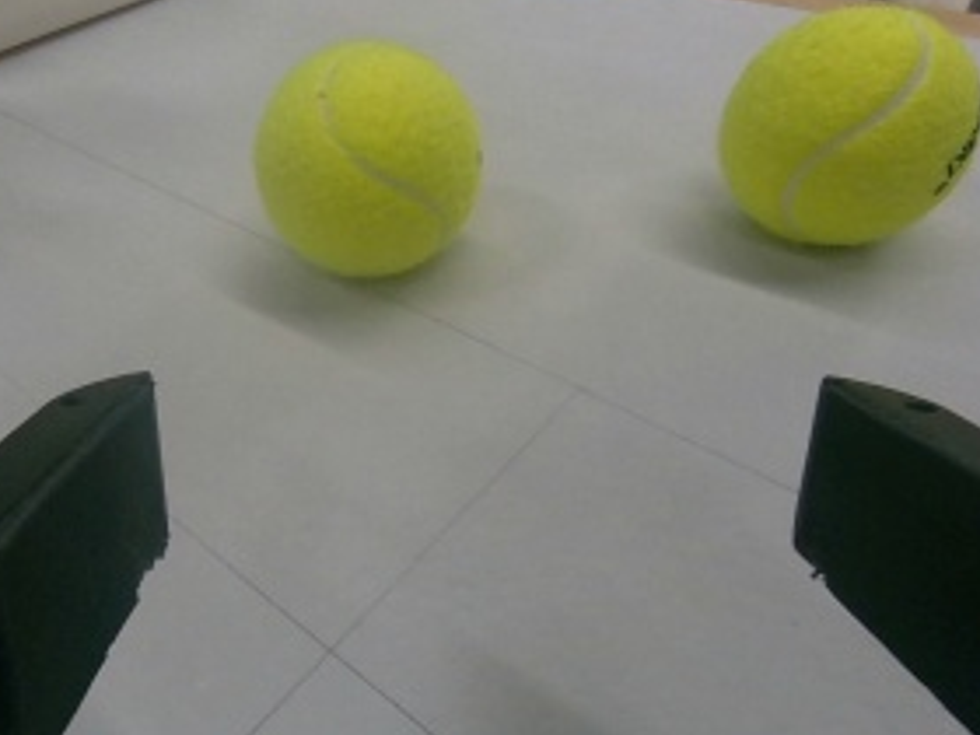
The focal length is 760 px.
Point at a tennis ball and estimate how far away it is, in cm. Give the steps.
Pixel: (855, 110)
Endpoints: (852, 8), (852, 243)
Apparent size = 243 - 8 = 235 px
True size ≈ 6.2 cm
Distance = focal length × true size / apparent size = 760 × 6.2 / 235 = 20.1 cm
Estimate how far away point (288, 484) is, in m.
0.18
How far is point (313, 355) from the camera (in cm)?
21.4
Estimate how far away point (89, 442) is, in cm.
7.6
